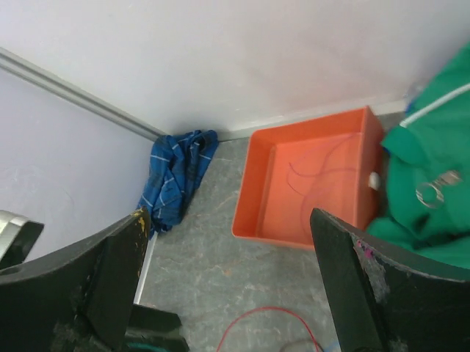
Which direction of camera yaw, left or right, would bring the orange tray at (307, 165) closer to the middle of the image?
right
To tow the green garment at (429, 148) toward the nearer side edge of the picture, do you pull it left?
no
